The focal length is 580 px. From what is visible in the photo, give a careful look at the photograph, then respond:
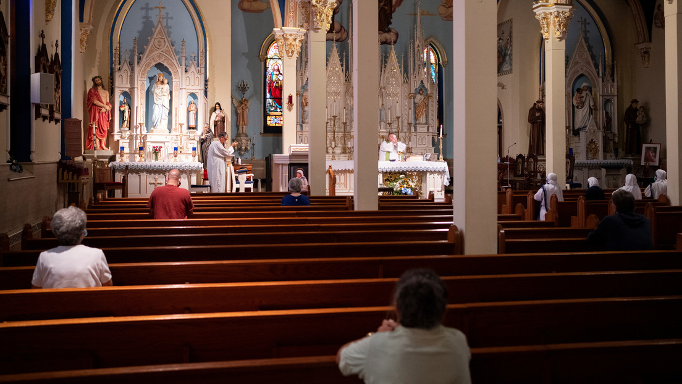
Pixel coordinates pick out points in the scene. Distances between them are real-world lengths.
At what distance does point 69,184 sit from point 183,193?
21.2 ft

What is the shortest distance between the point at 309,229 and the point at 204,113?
1230 centimetres

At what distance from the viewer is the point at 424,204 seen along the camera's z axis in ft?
28.1

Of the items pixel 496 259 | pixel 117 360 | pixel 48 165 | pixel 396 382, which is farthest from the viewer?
pixel 48 165

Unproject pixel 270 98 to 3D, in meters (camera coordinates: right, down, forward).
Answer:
(-2.40, -3.20, 19.94)

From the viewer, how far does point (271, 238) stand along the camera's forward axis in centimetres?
501

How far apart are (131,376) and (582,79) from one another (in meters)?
20.8

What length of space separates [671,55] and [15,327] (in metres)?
9.66

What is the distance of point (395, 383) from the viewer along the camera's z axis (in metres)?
1.98

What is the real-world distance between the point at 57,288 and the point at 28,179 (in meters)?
7.16

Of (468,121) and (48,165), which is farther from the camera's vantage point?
(48,165)

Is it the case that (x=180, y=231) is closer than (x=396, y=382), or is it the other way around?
(x=396, y=382)

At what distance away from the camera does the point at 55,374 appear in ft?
7.08

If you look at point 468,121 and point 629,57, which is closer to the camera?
point 468,121

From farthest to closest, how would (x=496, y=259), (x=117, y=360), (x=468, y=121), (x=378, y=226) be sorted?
(x=378, y=226)
(x=468, y=121)
(x=496, y=259)
(x=117, y=360)

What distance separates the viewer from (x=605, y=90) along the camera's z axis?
1984cm

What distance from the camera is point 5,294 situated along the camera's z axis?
116 inches

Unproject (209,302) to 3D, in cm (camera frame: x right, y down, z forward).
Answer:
(-70, 59, 310)

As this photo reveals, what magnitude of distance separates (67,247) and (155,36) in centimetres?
1479

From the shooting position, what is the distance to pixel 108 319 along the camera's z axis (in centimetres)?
260

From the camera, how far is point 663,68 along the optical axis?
18766 millimetres

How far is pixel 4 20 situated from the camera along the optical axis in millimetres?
8227

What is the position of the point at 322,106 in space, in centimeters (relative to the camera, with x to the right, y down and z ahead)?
(-36, -169, 1152)
